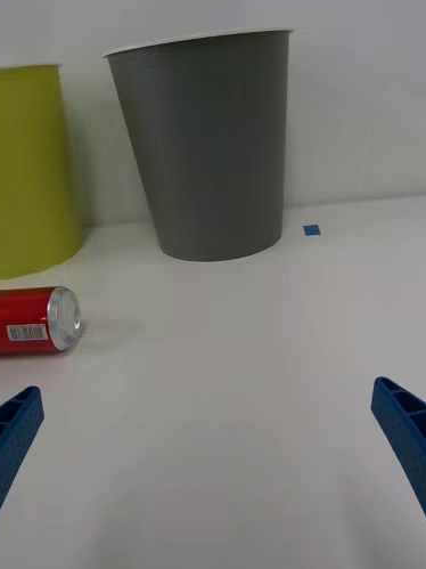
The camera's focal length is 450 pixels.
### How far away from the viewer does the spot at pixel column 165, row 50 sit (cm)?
39.3cm

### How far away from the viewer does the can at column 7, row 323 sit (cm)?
34.4cm

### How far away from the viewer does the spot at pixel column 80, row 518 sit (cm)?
22.8cm

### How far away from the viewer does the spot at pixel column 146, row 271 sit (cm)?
50.3cm

